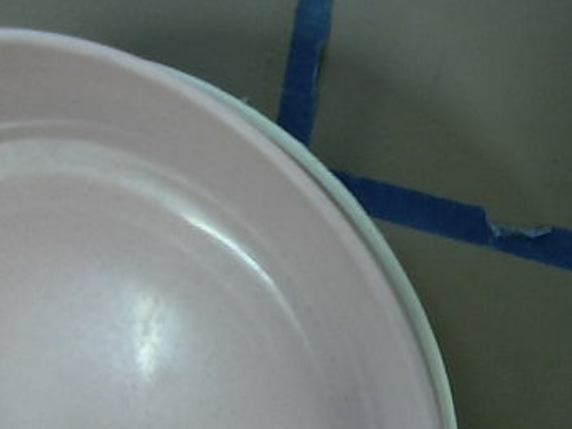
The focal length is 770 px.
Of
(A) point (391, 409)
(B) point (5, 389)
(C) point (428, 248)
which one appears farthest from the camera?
(B) point (5, 389)

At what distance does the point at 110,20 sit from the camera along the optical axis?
0.219m

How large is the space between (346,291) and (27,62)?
87 millimetres

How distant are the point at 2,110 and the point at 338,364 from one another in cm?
10.0

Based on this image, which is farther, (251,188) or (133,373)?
(133,373)

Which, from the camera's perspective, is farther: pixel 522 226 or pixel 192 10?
pixel 192 10

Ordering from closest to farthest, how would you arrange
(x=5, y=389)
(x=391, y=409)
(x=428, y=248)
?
(x=391, y=409), (x=428, y=248), (x=5, y=389)

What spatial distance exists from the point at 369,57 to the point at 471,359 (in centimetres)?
8.2

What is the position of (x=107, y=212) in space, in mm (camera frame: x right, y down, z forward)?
(-44, -1, 200)

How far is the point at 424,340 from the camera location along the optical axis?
16.5cm

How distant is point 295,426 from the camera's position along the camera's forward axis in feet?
0.628

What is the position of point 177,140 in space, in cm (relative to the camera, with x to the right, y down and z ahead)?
(-2.5, -1.7, 18.2)

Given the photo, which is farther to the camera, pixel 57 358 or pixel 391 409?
pixel 57 358

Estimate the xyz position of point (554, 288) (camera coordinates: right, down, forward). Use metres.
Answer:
(0.067, 0.018, 0.185)

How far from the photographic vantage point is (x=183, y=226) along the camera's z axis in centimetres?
19.4

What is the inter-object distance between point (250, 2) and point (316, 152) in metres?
0.042

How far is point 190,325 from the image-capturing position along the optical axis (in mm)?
198

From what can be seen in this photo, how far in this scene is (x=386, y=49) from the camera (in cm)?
19.2

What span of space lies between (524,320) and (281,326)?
6.1 cm

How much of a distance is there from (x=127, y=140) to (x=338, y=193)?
5.4 cm

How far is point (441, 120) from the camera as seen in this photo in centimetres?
18.9

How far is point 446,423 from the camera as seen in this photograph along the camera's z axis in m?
0.161

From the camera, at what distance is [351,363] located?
180 millimetres
